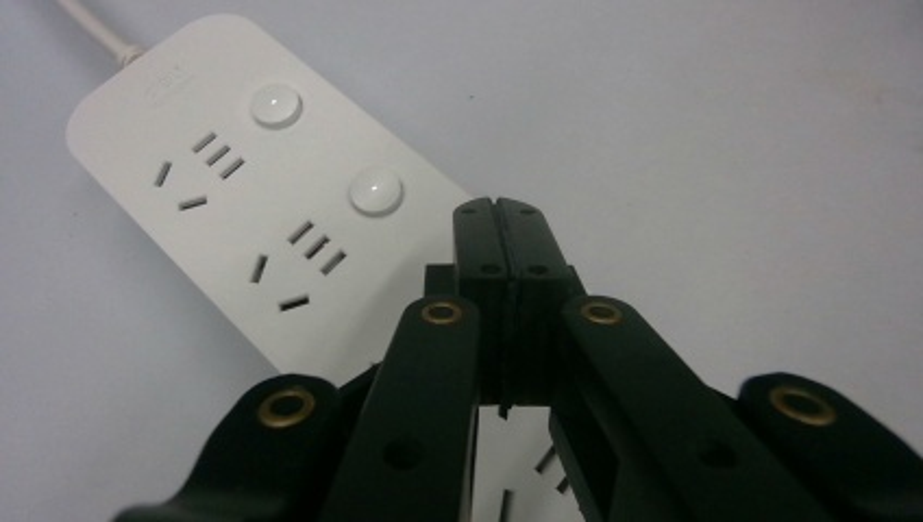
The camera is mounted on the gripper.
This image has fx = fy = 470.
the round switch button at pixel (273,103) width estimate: 15 millimetres
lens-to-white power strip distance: 130 millimetres
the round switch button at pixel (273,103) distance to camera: 138 millimetres
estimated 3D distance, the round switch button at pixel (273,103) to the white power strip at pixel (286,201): 32 millimetres
